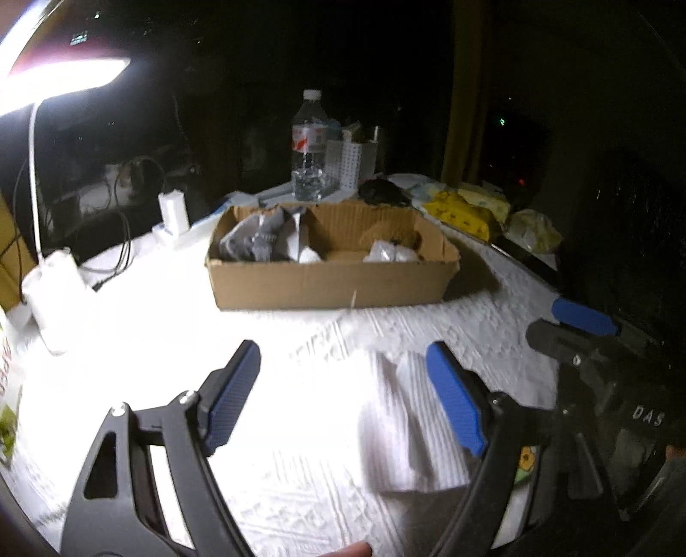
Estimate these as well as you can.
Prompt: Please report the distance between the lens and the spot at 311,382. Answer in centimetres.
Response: Around 21.0cm.

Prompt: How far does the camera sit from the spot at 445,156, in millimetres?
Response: Its depth is about 827mm.

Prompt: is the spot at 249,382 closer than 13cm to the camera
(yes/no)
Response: Yes.

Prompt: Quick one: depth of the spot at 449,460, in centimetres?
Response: The depth is 12.3cm.

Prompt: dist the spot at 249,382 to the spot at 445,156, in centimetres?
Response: I'd say 96.3cm.

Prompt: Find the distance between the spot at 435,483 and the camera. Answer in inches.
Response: Close to 4.3in.

